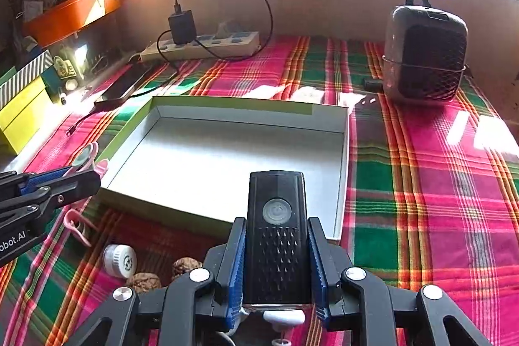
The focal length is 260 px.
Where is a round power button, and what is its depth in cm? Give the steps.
Location: (277, 215)
Endpoints: (262, 211), (291, 211)
Apparent size = 291 - 262 = 29 px
Actual size ≈ 1.3 cm
Depth = focal length × actual size / apparent size = 260 × 1.3 / 29 = 11.7 cm
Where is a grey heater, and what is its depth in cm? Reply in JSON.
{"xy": [424, 56], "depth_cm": 25.2}
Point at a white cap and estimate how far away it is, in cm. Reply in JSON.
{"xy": [120, 260], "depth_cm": 16.1}
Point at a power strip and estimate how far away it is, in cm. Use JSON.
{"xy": [197, 50], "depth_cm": 45.0}
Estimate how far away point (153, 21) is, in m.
0.53
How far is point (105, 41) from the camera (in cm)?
49.5
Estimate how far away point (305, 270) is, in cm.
9.5
